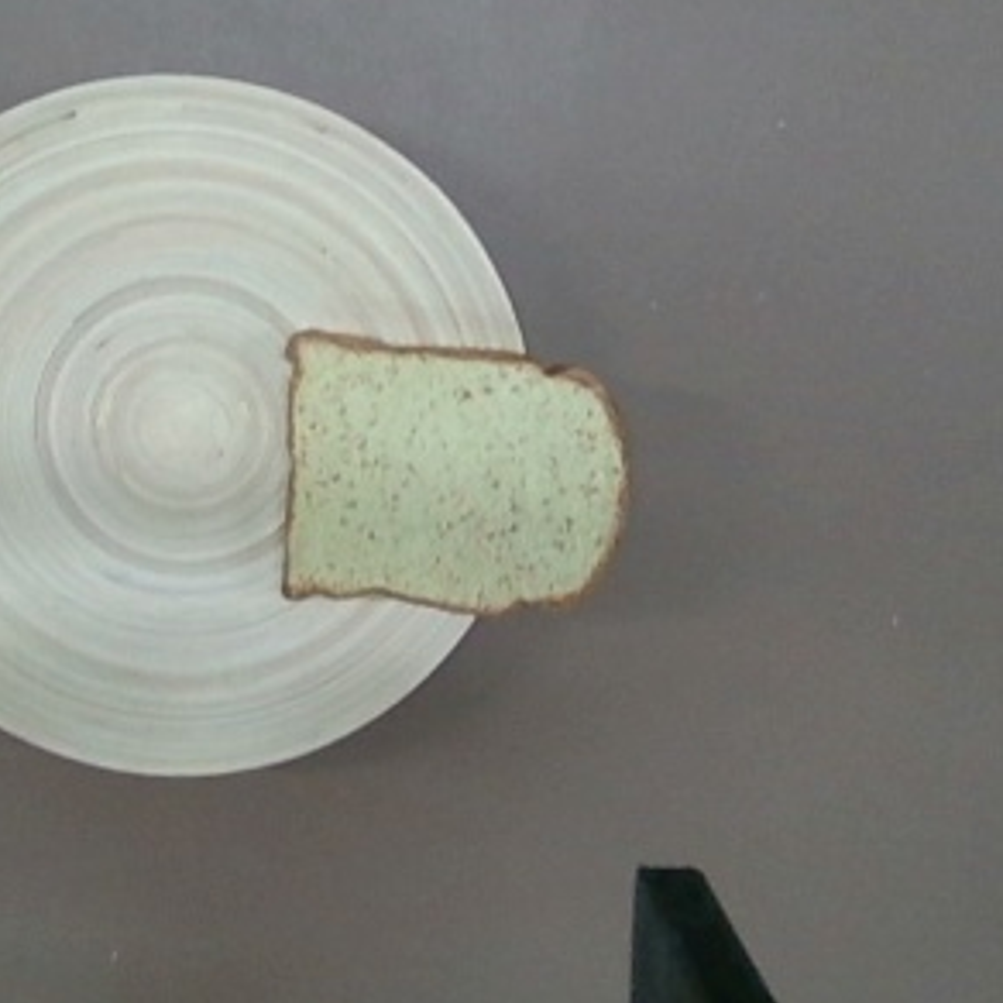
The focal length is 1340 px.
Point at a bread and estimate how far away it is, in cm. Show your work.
Location: (451, 475)
Opposite edges: (292, 462), (627, 494)
Apparent size = sqrt((627 - 292)**2 + (494 - 462)**2) = 337 px
Actual size ~ 13.8 cm
Distance from the camera = focal length * actual size / apparent size = 1340 * 13.8 / 337 = 54.9 cm
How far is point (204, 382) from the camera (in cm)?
57.9
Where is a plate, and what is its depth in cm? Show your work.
Location: (70, 307)
Opposite edges: (95, 764), (224, 79)
Apparent size = sqrt((224 - 95)**2 + (764 - 79)**2) = 697 px
Actual size ~ 29.5 cm
Distance from the camera = focal length * actual size / apparent size = 1340 * 29.5 / 697 = 56.7 cm
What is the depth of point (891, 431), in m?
0.601
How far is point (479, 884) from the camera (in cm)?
62.7
